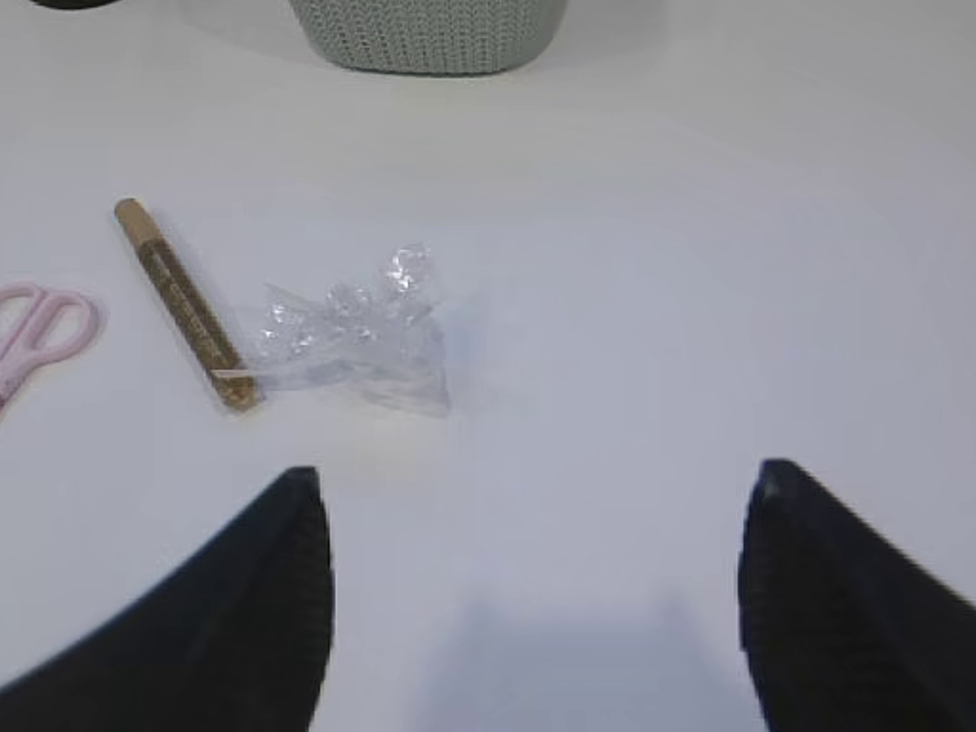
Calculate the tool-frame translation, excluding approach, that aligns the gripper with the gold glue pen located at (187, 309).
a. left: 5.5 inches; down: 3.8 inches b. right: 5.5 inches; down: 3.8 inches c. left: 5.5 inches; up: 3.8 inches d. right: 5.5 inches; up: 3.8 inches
a
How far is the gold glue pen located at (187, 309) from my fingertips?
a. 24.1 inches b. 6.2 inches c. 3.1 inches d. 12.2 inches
d
